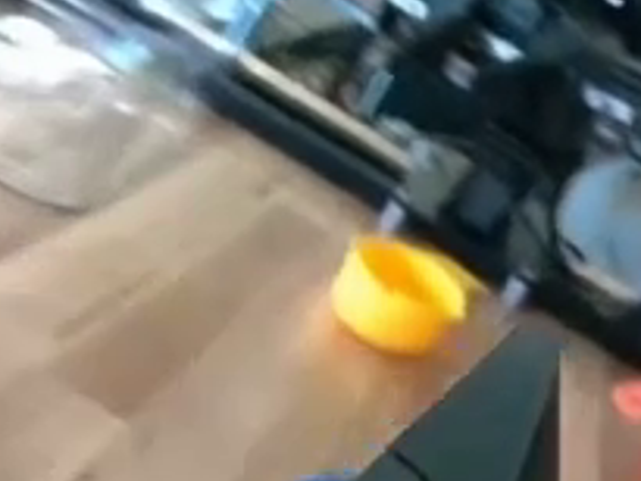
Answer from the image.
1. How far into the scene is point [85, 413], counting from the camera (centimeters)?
42.5 cm
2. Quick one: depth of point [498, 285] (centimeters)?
76.1 cm
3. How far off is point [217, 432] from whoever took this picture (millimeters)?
451 mm
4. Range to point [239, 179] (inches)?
27.5 in
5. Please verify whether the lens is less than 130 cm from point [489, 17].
yep
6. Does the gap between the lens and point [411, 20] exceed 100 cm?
nope
